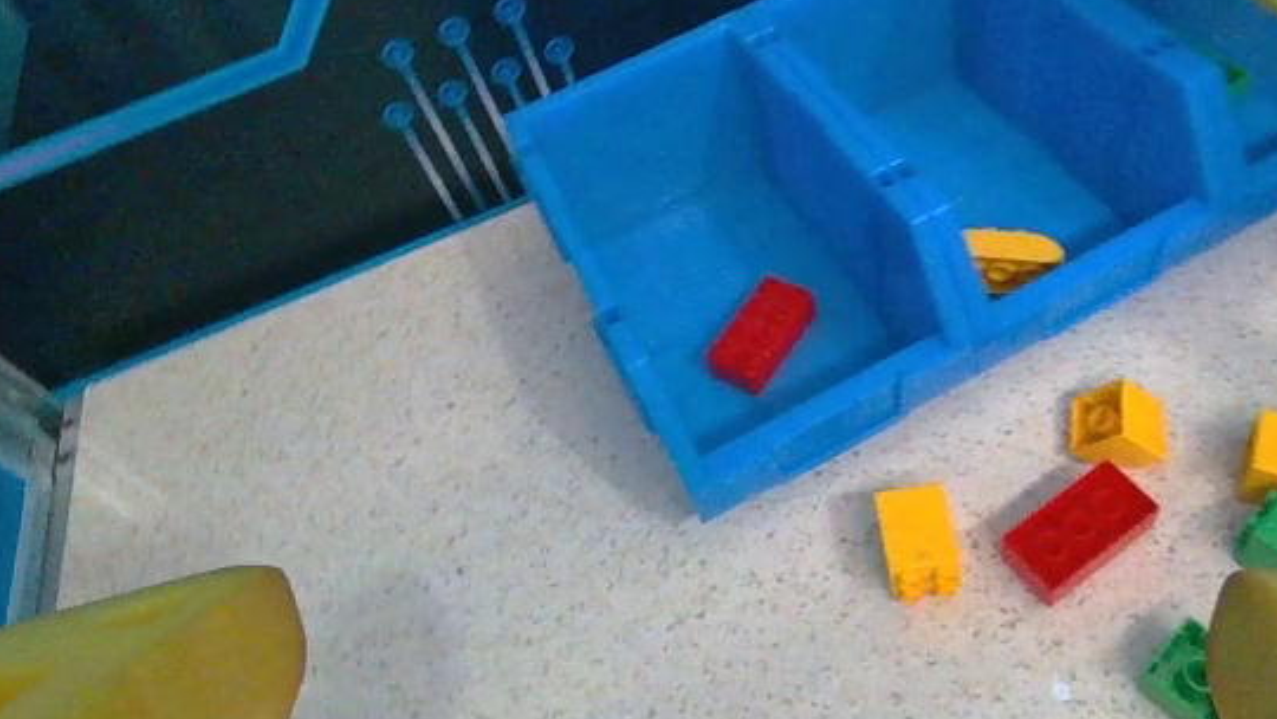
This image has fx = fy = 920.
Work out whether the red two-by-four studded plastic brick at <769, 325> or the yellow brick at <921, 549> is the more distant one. the red two-by-four studded plastic brick
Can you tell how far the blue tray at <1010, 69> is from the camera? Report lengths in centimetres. 56.5 centimetres
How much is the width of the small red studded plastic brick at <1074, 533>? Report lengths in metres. 0.033 metres
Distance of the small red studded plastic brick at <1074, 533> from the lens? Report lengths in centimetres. 40.1 centimetres
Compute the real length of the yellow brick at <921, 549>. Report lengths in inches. 1.8 inches
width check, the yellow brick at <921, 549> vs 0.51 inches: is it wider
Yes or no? yes
